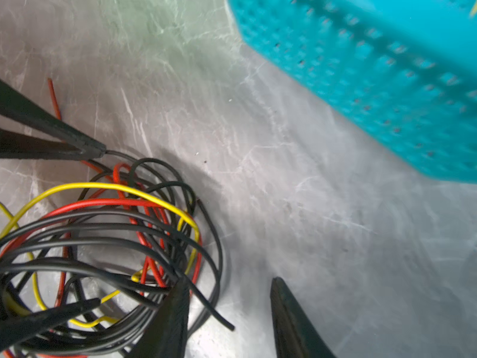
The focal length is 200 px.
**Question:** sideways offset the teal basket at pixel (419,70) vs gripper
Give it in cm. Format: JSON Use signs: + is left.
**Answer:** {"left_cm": -7.4}

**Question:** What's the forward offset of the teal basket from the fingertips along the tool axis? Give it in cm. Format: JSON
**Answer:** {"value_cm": 2.8}

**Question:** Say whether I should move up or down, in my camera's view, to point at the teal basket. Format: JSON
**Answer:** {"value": "up"}

